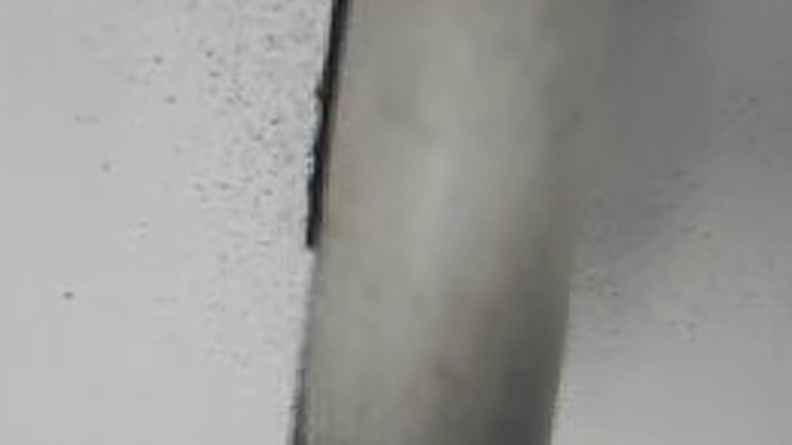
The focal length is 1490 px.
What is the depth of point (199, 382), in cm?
27.1
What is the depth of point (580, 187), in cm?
10.3
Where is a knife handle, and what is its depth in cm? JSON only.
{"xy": [427, 291], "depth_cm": 9.9}
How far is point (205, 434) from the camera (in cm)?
27.6
